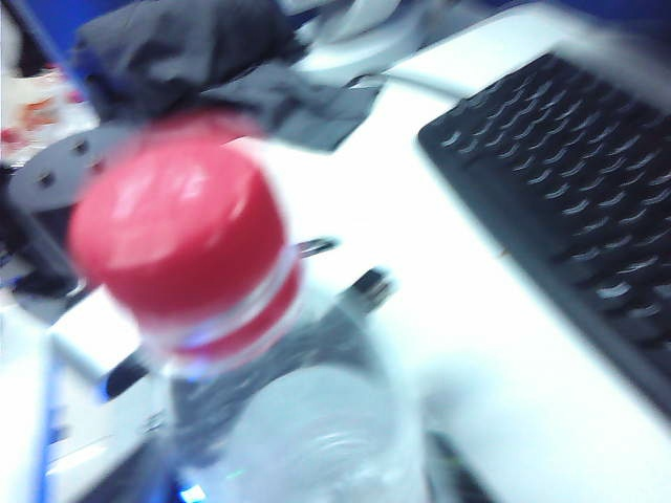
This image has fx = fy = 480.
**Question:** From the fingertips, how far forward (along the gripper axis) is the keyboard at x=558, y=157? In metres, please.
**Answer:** ~0.272 m

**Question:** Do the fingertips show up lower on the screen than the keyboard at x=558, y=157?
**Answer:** yes

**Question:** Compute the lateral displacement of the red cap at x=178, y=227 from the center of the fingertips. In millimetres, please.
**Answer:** left: 16 mm

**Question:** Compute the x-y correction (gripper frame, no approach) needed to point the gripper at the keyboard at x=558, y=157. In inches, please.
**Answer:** right: 6.3 in, down: 1.7 in

